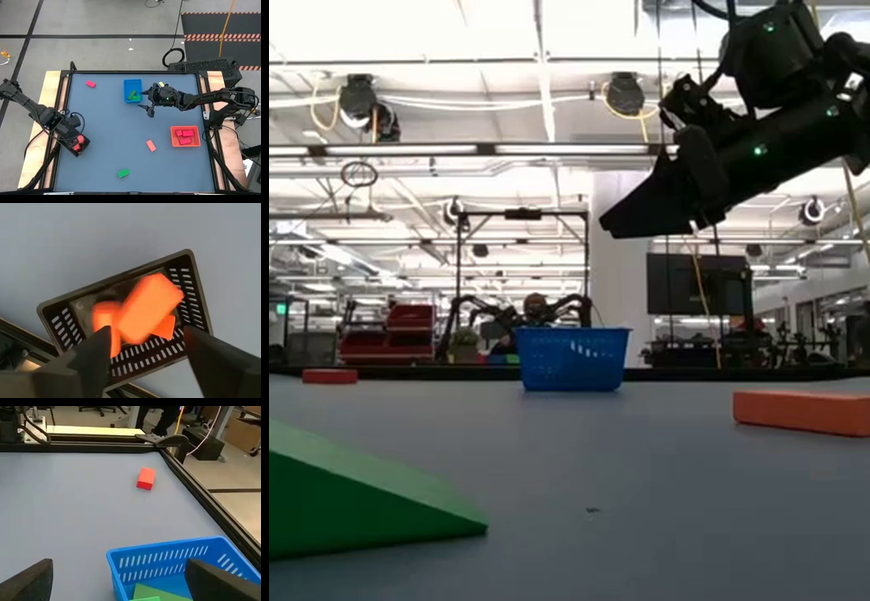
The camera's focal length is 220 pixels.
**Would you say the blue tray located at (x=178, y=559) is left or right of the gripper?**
Right

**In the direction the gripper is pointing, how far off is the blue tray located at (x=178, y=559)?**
138 mm

